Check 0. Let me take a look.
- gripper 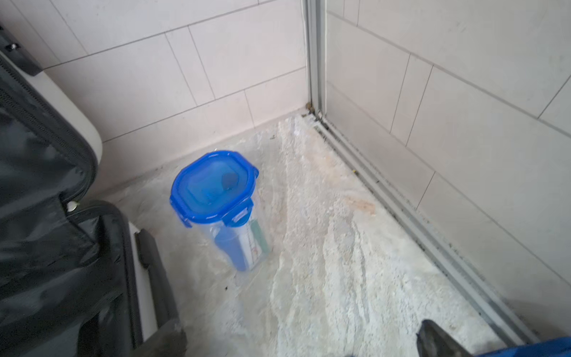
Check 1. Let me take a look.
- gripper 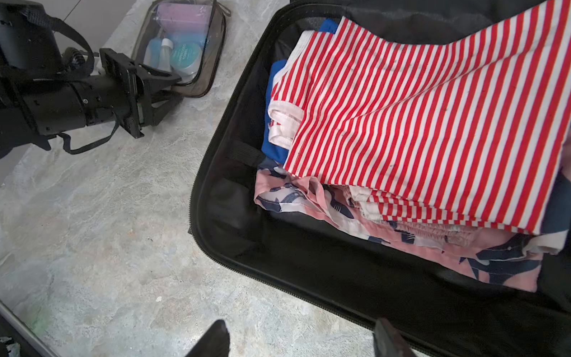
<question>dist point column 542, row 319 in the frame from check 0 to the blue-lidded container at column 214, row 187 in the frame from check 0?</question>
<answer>41.1 cm</answer>
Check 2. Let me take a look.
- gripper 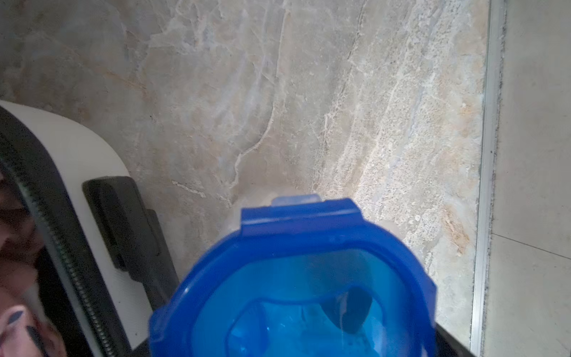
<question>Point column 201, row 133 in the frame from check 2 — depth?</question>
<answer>19.7 cm</answer>
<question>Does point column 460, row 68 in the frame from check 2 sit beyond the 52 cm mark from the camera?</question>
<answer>No</answer>
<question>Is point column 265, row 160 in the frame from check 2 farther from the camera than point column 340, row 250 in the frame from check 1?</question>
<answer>No</answer>
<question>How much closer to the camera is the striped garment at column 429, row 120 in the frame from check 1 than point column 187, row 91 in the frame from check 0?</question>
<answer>22.5 cm</answer>
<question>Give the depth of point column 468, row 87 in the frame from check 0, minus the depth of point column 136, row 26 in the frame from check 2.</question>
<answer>7.6 cm</answer>
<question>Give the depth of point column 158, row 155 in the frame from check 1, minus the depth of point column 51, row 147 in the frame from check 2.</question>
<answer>33.3 cm</answer>
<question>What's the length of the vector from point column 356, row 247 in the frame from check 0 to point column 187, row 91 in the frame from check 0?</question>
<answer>39.6 cm</answer>
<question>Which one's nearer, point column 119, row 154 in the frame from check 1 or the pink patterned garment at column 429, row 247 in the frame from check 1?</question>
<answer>The pink patterned garment at column 429, row 247 in the frame from check 1</answer>
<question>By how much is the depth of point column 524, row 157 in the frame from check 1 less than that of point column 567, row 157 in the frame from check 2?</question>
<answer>3.2 cm</answer>
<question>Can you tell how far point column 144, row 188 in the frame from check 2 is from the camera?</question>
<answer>19.5 cm</answer>
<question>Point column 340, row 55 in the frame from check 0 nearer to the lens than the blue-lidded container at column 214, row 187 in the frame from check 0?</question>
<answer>No</answer>
